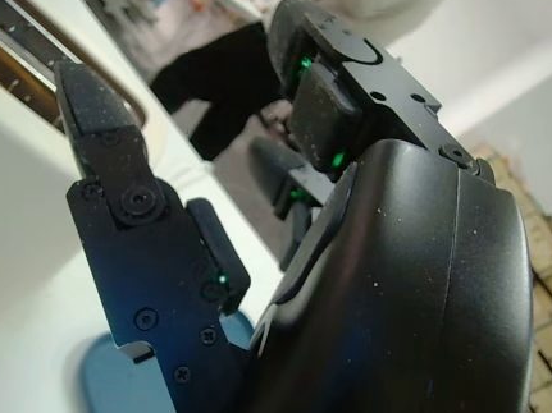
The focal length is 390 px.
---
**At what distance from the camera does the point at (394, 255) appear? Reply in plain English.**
The point at (394, 255) appears at a camera distance of 6.4 centimeters.

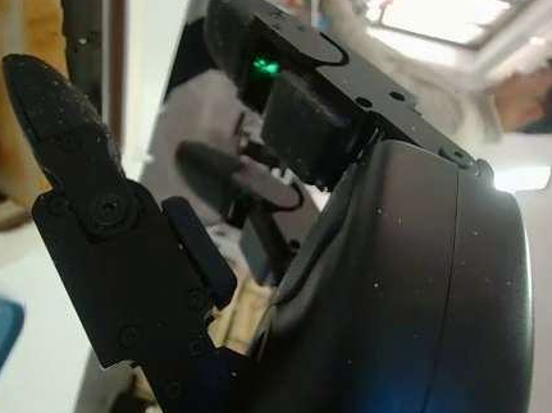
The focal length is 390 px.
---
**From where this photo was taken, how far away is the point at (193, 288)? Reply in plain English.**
The point at (193, 288) has a depth from the camera of 7.2 centimeters.

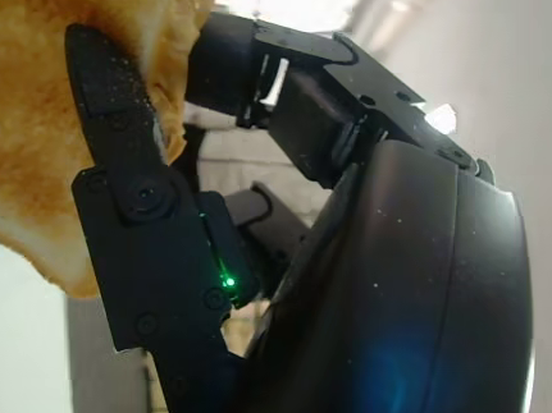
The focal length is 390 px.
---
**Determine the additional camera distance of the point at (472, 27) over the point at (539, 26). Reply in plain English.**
Along the optical axis, the point at (472, 27) is offset behind the point at (539, 26) by 30.9 centimeters.

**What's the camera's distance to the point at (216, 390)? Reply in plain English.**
From where the picture was taken, the point at (216, 390) is about 6.6 centimeters away.

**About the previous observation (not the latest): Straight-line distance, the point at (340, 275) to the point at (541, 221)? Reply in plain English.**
distance from the point at (340, 275) to the point at (541, 221) is roughly 271.8 centimeters

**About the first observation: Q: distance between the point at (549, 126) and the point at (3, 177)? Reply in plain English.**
As the crow flies, the point at (549, 126) to the point at (3, 177) is 308.9 centimeters.

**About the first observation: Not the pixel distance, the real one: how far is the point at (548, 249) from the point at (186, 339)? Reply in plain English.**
The point at (548, 249) and the point at (186, 339) are 318.9 centimeters apart.

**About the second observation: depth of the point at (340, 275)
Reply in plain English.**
The camera depth at the point at (340, 275) is 6.1 centimeters.

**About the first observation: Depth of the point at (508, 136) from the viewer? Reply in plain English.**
Judging by eye, the point at (508, 136) is 266.1 centimeters from the camera.

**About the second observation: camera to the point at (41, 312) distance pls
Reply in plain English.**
From where the picture was taken, the point at (41, 312) is about 43.4 centimeters away.

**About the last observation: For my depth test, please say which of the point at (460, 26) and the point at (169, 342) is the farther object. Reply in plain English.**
Between the point at (460, 26) and the point at (169, 342), the one lying at greater depth is the point at (460, 26).

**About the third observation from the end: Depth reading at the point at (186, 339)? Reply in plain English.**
Seen from the camera, the point at (186, 339) lies at a depth of 6.8 centimeters.

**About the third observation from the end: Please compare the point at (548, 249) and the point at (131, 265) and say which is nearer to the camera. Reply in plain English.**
Comparing the point at (548, 249) and the point at (131, 265), the smaller distance from the camera belongs to the point at (131, 265).

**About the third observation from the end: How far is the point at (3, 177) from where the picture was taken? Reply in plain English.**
From where the picture was taken, the point at (3, 177) is about 16.4 centimeters away.

